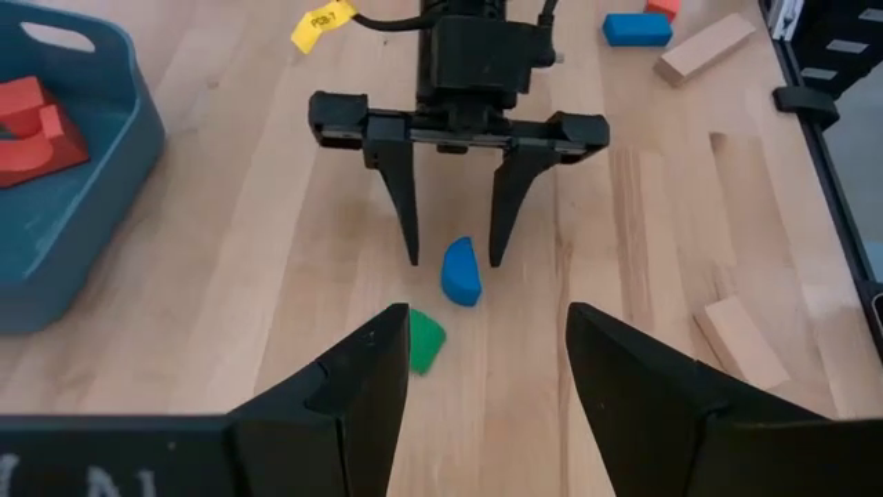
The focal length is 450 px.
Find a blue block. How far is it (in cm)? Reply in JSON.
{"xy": [632, 29], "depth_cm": 42.0}
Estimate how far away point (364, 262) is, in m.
0.308
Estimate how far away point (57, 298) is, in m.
0.261
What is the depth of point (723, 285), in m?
0.323
